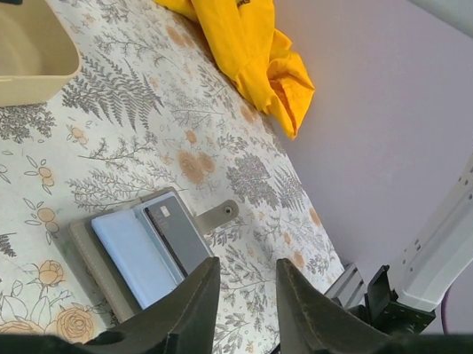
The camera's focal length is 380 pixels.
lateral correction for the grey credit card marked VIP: 8 cm to the left
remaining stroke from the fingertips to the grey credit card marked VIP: 15 cm
